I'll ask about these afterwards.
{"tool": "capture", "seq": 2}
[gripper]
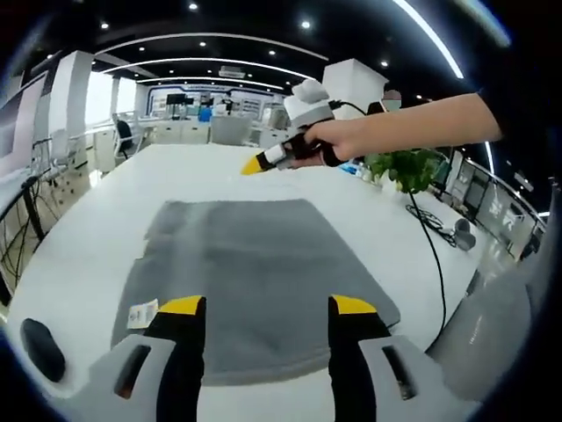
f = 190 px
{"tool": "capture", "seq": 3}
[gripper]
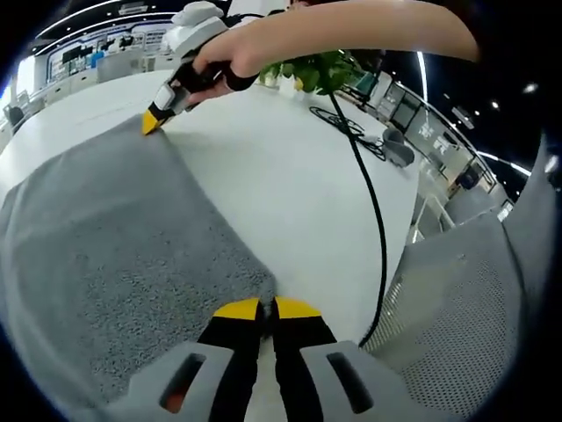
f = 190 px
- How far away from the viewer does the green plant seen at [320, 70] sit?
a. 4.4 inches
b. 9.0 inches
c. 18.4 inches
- c. 18.4 inches
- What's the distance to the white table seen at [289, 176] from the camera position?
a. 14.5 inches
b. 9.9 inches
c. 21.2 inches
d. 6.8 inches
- b. 9.9 inches
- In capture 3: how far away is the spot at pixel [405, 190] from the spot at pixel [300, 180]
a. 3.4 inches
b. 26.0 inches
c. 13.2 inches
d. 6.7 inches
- c. 13.2 inches
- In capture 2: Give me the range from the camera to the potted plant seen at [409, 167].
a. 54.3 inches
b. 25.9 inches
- b. 25.9 inches
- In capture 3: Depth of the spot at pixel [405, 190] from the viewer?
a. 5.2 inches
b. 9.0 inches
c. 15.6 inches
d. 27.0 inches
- c. 15.6 inches
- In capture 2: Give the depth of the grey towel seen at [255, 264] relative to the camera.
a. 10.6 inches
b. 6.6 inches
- a. 10.6 inches
